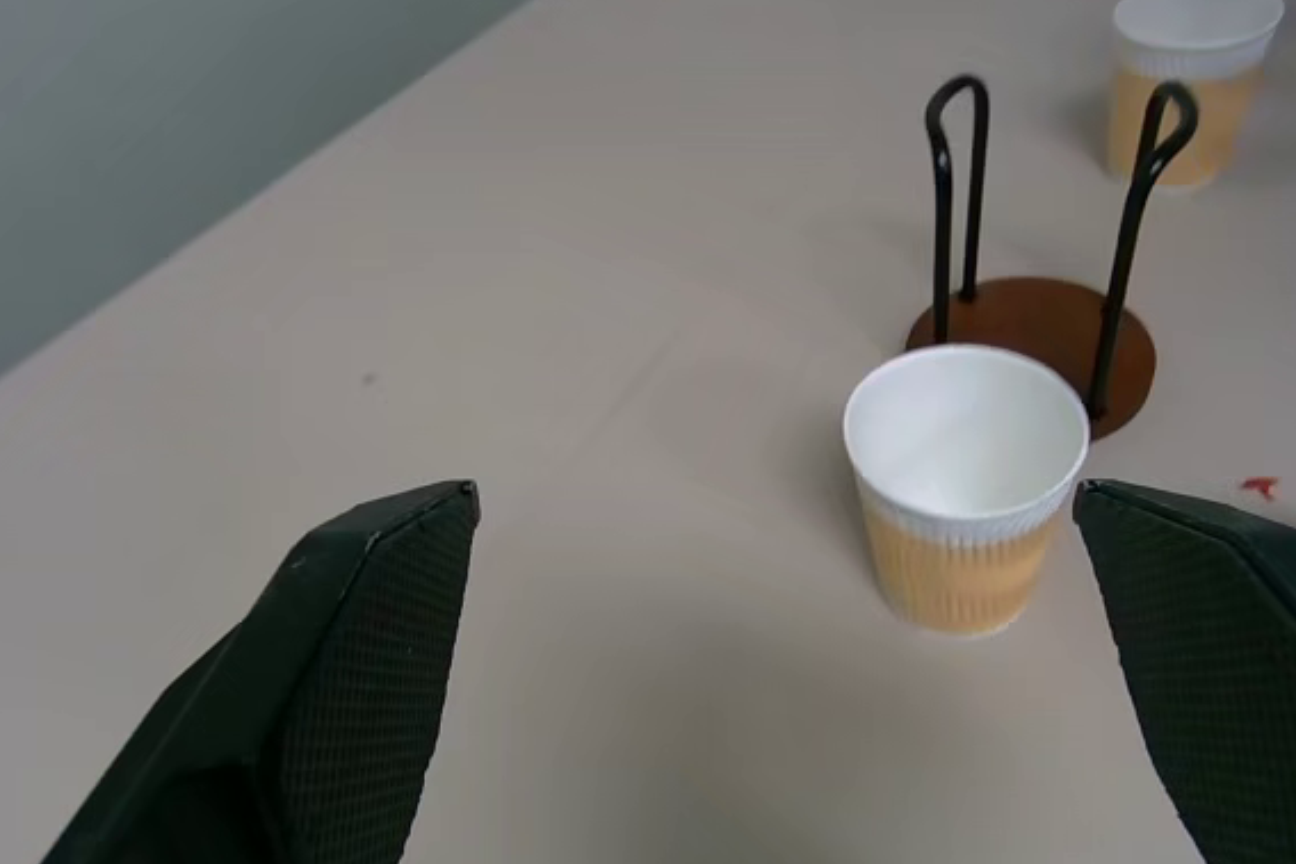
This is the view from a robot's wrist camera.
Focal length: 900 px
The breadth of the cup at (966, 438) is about 68 millimetres.
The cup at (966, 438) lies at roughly 307 millimetres from the camera.
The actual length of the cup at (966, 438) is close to 96 millimetres.
